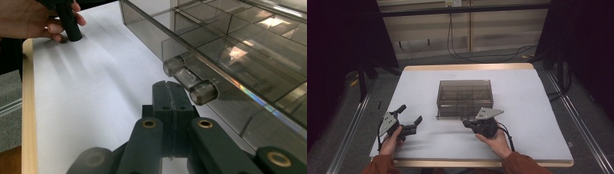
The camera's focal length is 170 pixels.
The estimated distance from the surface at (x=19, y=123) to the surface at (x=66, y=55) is 41.5 in.
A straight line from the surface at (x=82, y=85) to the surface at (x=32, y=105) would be 3.1 in long.
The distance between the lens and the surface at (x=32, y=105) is 9.3 in.
